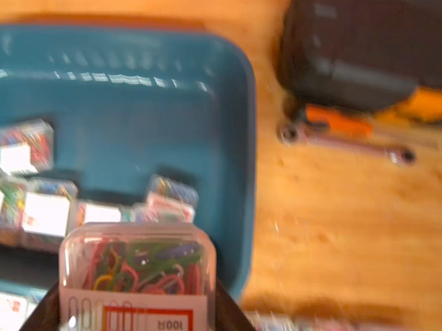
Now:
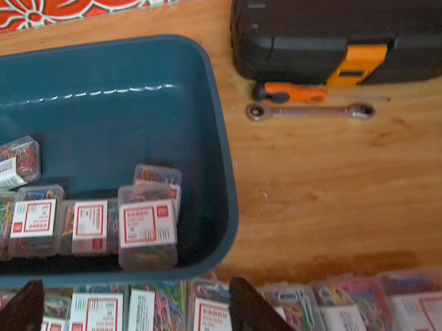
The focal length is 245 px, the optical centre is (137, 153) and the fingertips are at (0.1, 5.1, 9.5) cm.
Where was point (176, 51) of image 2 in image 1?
[215, 55]
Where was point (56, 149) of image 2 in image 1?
[69, 136]
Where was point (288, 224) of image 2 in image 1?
[292, 260]
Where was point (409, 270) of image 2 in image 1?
[392, 328]
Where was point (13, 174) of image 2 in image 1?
[27, 163]
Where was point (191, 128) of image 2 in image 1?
[216, 144]
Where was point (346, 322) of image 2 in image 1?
out of view
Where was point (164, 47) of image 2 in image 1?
[203, 47]
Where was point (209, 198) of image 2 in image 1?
[221, 224]
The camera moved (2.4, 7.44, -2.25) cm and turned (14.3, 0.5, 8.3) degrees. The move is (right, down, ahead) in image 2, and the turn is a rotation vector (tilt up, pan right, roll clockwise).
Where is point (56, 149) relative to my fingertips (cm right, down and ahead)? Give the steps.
Match in image 1: (69, 136)
Lens distortion: small
Corrected for the turn = (69, 136) rotated by (-14.3, -0.5, -8.3) degrees = (68, 208)
Parallax in y = 208 - 149 = 59 px
Pixels from centre = 208 - 153 = 55 px
Depth = (focal length * move down - pixels from centre * move ahead) / parallax = (245 * 7.44 - 55 * (-2.25)) / 59 = (1822.8 - (-123.75)) / 59 = 1946.55 / 59 = 33.0 cm
Right of the camera = (x - centre x) * depth / focal length = (56 - 137) * 33.0 / 245 = -10.9 cm
Down from the camera = (y - centre y) * depth / focal length = (149 - 153) * 33.0 / 245 = -0.5 cm
Offset = (right, down, depth) - fingertips = (-10.9, -0.5, 33.0) - (0.1, 5.1, 9.5) = (-11.0, -5.6, 23.5) cm
Would the fingertips close on that exact spot? no
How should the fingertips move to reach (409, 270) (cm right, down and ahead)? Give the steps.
Match in image 1: (392, 328)
Lens distortion: small
Corrected for the turn = (392, 328) rotated by (-14.3, -0.5, -8.3) degrees = (478, 387)
Parallax in y = 387 - 270 = 117 px
Pixels from centre = 387 - 153 = 234 px
Depth = (focal length * move down - pixels from centre * move ahead) / parallax = (245 * 7.44 - 234 * (-2.25)) / 117 = (1822.8 - (-526.5)) / 117 = 2349.3 / 117 = 20.1 cm
Right of the camera ≈ 22.3 cm
Down from the camera ≈ 9.0 cm
Offset = (right, down, depth) - fingertips = (22.3, 9.0, 20.1) - (0.1, 5.1, 9.5) = (22.2, 3.9, 10.6) cm
Would the fingertips close on that exact spot? no
